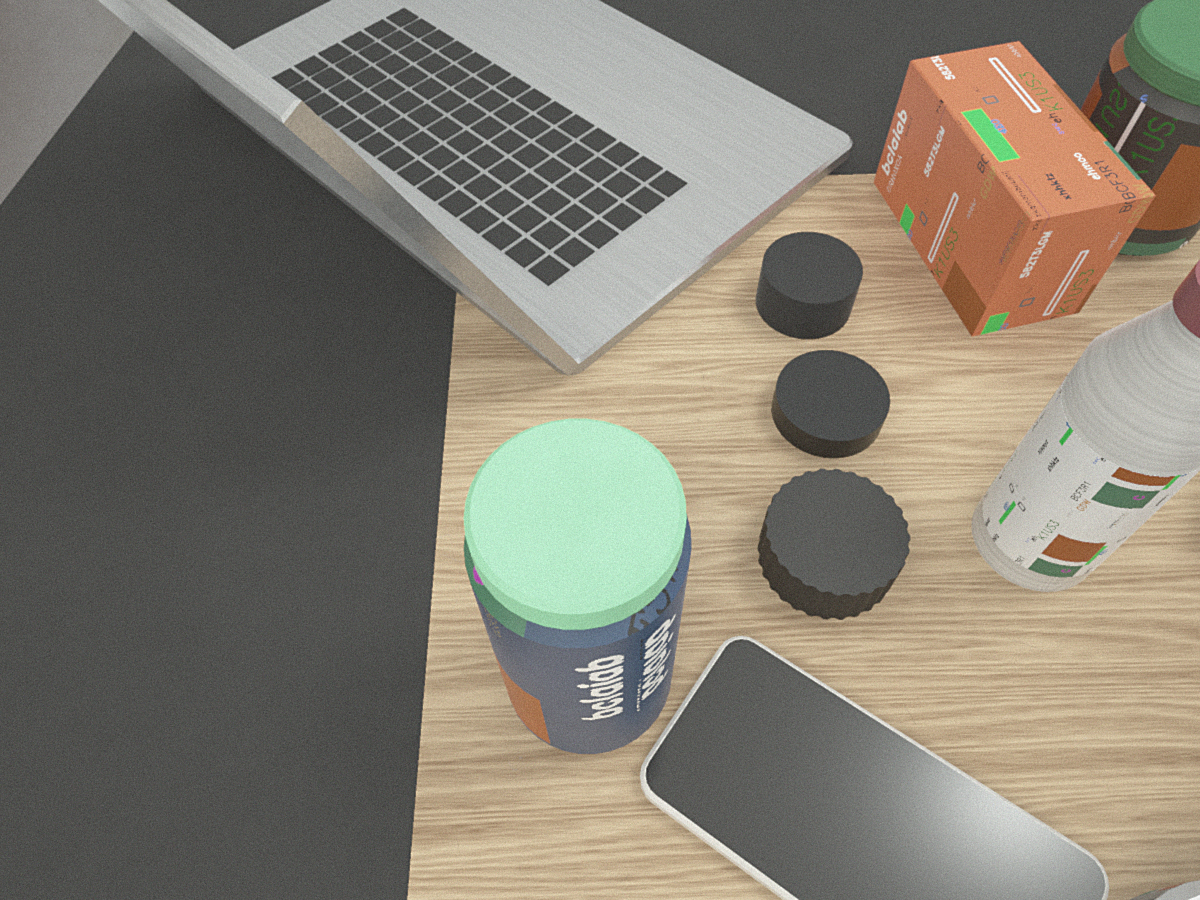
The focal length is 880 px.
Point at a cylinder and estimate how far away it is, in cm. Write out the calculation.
Location: (808, 285)
Endpoints: (795, 337), (821, 233)
Apparent size = √((821 − 795)² + (337 − 233)²) = 107 px
True size ≈ 5.7 cm
Depth = focal length × true size ÷ apparent size = 880 × 5.7 ÷ 107 = 46.9 cm
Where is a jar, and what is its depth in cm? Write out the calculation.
Location: (580, 578)
Endpoints: (471, 586), (685, 586)
Apparent size = 685 − 471 = 214 px
True size ≈ 6.2 cm
Depth = focal length × true size ÷ apparent size = 880 × 6.2 ÷ 214 = 25.5 cm
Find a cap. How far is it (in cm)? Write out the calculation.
Location: (830, 403)
Endpoints: (776, 382), (882, 425)
Apparent size = √((882 − 776)² + (425 − 382)²) = 114 px
True size ≈ 5.3 cm
Depth = focal length × true size ÷ apparent size = 880 × 5.3 ÷ 114 = 40.9 cm
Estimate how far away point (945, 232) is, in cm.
46.0
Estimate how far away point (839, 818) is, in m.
0.325
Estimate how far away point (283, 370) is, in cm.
45.6
